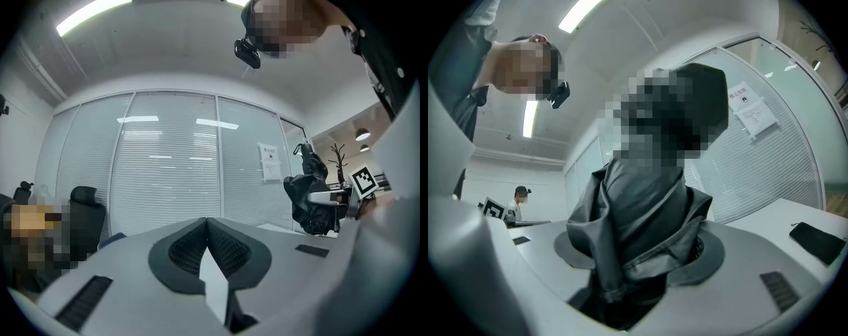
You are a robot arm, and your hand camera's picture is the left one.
Pick the nearer of the spot at column 141, row 187 and the spot at column 235, row 98.
the spot at column 141, row 187
Pick the nearer of the spot at column 217, row 88 and the spot at column 281, row 227.
the spot at column 281, row 227
Tell me how far into the scene the spot at column 230, row 147 sits, measured from the camera. A rough figure will do.
104 centimeters
The spot at column 268, row 211 is how far from the camera? A rough figure will do.
100 centimeters
What's the straight distance from the spot at column 268, row 211 over to the spot at column 217, row 88? A rough figure will do.
168 centimeters
how far away is the spot at column 252, row 182 from the camera in this shot
A rough figure will do.
102 centimeters
